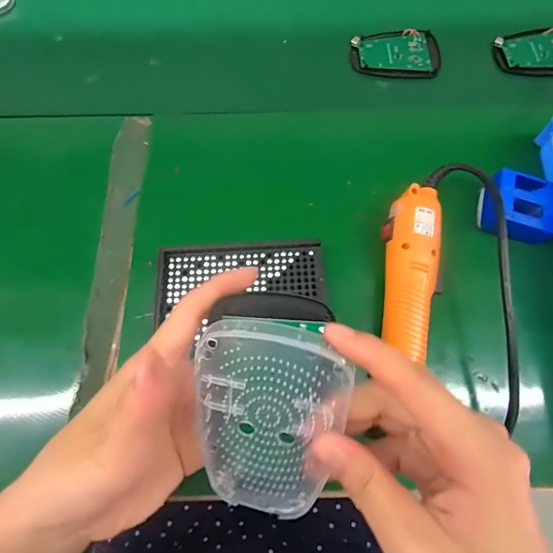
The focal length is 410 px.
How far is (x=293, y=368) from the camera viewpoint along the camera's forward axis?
17.3cm

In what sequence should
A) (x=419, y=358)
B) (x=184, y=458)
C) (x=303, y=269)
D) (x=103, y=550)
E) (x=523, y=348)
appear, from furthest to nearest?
(x=103, y=550)
(x=523, y=348)
(x=303, y=269)
(x=419, y=358)
(x=184, y=458)

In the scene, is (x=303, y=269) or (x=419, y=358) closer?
(x=419, y=358)

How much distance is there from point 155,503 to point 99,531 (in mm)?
25

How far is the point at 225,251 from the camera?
35.1 cm

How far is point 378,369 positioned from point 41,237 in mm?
773

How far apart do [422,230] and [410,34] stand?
0.865 ft

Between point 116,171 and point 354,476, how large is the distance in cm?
34.3

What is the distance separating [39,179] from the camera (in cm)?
70.6

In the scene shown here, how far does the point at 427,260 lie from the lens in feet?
1.058

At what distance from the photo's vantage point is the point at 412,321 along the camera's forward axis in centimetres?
31.4

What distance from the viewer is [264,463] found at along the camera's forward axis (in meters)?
0.201

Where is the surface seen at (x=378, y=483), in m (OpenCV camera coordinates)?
(0.040, 0.079, 0.168)

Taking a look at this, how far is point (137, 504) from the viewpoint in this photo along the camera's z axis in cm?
20.9

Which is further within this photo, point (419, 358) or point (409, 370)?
point (419, 358)

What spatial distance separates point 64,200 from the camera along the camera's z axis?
754mm

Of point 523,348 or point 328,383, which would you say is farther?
point 523,348

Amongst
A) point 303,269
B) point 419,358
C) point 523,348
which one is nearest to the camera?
point 419,358

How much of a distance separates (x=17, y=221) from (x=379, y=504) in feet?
2.498

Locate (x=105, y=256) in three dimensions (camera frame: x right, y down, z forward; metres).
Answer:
(-0.154, -0.020, 0.368)

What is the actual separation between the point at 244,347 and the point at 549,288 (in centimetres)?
31.3

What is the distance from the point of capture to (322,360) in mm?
169

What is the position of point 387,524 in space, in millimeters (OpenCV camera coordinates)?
(41, 90, 162)
